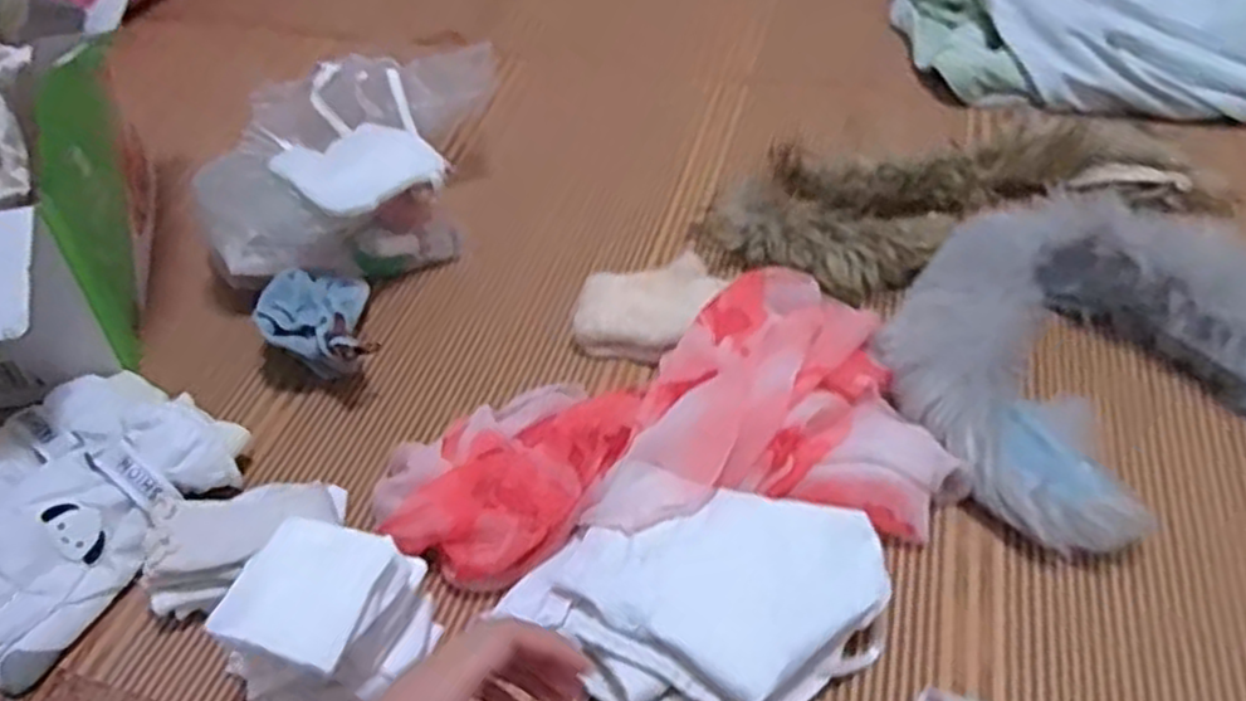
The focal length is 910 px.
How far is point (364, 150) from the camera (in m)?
0.785
